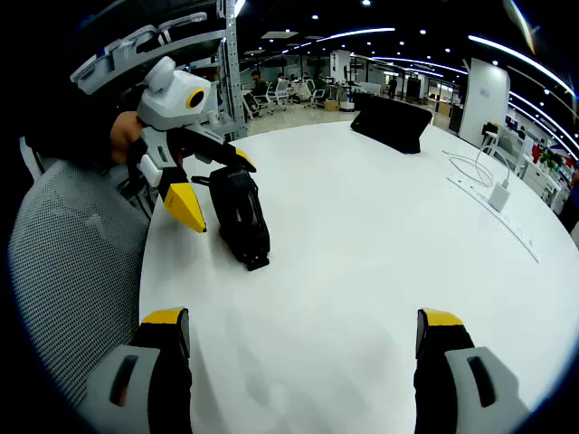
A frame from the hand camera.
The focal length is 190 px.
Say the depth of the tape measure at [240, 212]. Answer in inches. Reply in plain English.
6.7 inches from the camera.
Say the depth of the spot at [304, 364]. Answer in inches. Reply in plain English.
4.8 inches from the camera.
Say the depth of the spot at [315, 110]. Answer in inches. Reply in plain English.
152.6 inches from the camera.
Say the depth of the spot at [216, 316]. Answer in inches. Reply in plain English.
6.0 inches from the camera.
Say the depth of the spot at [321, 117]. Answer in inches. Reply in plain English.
131.4 inches from the camera.
